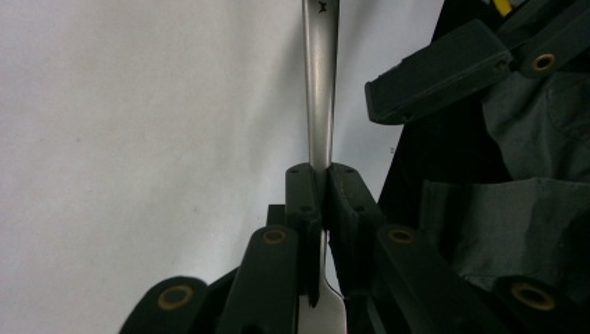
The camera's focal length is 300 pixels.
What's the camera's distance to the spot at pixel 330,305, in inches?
Roughly 3.8 inches
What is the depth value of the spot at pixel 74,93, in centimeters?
Roughly 12.5 centimeters
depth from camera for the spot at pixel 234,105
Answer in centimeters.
Roughly 14.3 centimeters
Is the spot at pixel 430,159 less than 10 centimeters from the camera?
No
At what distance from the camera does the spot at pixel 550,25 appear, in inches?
Roughly 3.0 inches
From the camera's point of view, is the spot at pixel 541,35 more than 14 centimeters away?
No
